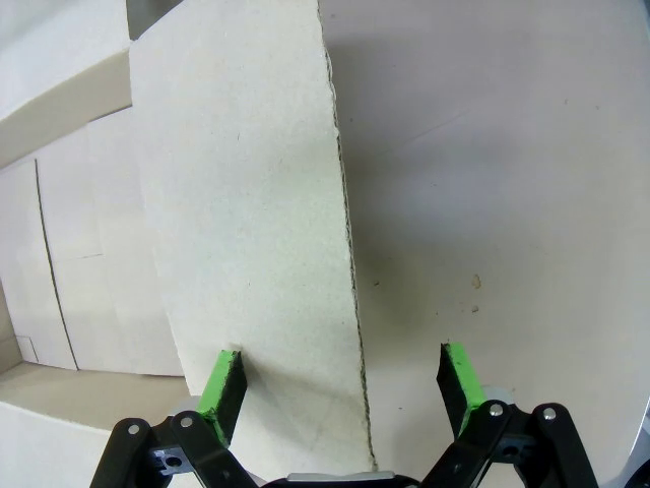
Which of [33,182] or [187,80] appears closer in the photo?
[187,80]

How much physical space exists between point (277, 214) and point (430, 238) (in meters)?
0.171

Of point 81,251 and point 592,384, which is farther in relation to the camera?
point 81,251

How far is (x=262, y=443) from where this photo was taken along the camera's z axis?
0.145 meters

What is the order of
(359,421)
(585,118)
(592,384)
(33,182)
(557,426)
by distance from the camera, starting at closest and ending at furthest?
1. (557,426)
2. (359,421)
3. (585,118)
4. (592,384)
5. (33,182)

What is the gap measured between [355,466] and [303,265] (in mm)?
82

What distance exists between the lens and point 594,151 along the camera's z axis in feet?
0.756

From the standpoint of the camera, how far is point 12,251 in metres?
0.325

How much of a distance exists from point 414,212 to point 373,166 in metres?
0.045

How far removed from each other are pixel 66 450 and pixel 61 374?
0.124m

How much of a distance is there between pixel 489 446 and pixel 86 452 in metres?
0.301

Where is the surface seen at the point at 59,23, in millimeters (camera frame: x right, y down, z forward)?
(-175, -151, 161)

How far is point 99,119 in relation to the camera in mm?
275

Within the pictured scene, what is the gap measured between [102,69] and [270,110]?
16.4 centimetres

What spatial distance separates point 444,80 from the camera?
0.240 metres

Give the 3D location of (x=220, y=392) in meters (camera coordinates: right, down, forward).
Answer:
(-0.035, 0.047, 0.113)

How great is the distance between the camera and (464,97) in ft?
0.788

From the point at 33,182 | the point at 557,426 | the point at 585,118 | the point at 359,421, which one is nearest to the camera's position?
the point at 557,426

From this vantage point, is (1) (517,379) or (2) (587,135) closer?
(2) (587,135)

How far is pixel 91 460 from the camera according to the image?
0.223 m

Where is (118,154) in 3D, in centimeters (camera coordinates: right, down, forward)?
(-18.1, -8.6, 27.8)

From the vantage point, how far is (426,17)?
0.762ft

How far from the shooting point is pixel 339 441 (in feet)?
0.419
